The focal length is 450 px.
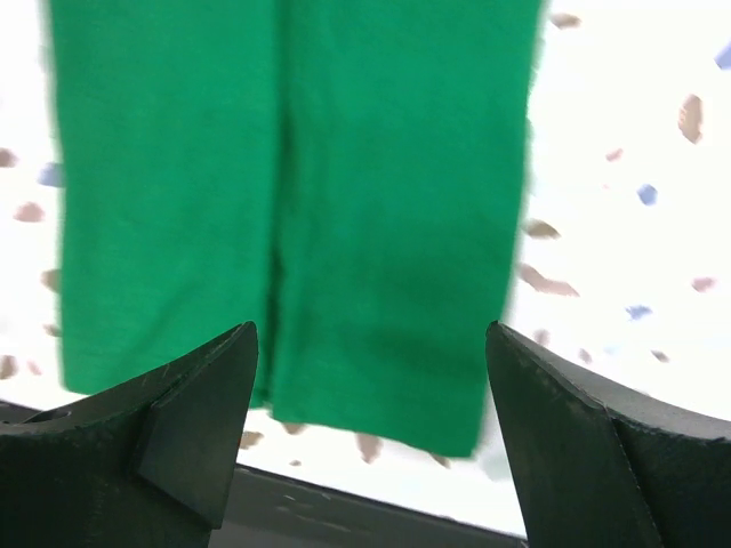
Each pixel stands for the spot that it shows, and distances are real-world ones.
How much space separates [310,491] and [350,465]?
0.091 feet

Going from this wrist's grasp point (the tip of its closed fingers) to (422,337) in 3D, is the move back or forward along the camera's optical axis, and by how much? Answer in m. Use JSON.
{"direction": "forward", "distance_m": 0.052}

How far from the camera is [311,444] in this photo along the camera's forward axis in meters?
0.229

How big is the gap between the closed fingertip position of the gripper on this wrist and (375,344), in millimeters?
58

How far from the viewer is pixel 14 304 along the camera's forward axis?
24.9 cm

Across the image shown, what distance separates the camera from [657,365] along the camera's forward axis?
0.613 feet

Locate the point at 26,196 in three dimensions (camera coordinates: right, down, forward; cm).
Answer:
(-18.3, -4.4, 23.3)

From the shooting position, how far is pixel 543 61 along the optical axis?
6.80 inches

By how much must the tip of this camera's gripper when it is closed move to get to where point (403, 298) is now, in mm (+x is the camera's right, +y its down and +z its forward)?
(14, -10, 50)

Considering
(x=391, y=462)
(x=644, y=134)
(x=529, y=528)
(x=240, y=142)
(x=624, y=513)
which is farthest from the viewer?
(x=391, y=462)

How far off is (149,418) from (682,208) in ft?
0.633

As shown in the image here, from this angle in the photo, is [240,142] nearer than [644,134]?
No

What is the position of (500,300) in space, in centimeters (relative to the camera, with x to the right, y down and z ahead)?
(5.4, 0.8, 19.1)

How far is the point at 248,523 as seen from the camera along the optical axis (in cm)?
24.4

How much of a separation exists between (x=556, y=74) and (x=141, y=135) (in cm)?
18.4

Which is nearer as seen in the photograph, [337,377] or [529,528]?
[529,528]

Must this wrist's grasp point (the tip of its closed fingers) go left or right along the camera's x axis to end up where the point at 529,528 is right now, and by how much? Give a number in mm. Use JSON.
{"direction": "right", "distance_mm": 39}

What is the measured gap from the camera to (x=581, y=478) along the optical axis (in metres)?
0.080

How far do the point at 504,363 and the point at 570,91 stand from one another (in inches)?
4.48

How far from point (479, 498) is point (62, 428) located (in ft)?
0.653

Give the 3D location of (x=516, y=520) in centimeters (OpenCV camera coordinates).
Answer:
(6.8, 11.5, 21.4)

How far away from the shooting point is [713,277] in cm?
17.6

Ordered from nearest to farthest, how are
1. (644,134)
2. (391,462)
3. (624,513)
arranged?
(624,513)
(644,134)
(391,462)

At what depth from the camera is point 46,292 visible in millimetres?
243

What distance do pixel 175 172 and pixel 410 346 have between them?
0.136 meters

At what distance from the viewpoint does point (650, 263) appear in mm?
179

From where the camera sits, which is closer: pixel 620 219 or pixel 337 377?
pixel 620 219
